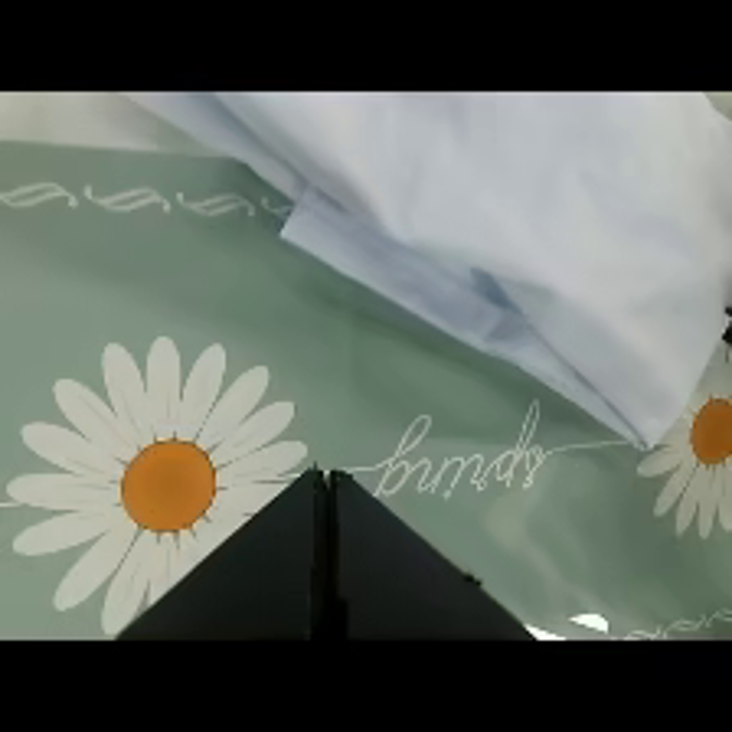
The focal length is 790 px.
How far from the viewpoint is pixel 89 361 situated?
0.292 m

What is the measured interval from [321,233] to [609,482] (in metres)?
0.209

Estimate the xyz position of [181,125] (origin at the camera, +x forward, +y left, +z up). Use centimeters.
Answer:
(29.7, 6.0, 9.6)

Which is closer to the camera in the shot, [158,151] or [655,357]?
[158,151]

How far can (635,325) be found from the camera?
1.268 ft

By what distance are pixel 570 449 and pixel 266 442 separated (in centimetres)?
16.6

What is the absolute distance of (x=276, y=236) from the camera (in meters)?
0.319

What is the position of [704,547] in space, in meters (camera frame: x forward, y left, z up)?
(0.455, -0.211, -0.098)

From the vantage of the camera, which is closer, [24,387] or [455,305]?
[24,387]

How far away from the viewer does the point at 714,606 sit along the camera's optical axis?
46.4cm

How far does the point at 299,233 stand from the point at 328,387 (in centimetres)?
6.6

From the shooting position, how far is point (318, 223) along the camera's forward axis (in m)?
0.327

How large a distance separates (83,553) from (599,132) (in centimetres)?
30.4

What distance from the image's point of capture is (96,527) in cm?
29.9

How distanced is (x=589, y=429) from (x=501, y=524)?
0.070 m

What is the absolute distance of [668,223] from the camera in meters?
0.402

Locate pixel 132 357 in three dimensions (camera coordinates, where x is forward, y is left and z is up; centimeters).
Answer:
(29.9, 7.9, 0.8)

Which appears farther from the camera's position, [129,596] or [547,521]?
[547,521]

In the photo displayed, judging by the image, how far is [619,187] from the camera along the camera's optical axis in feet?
1.278

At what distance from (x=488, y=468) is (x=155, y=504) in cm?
16.1

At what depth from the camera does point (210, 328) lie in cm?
31.1
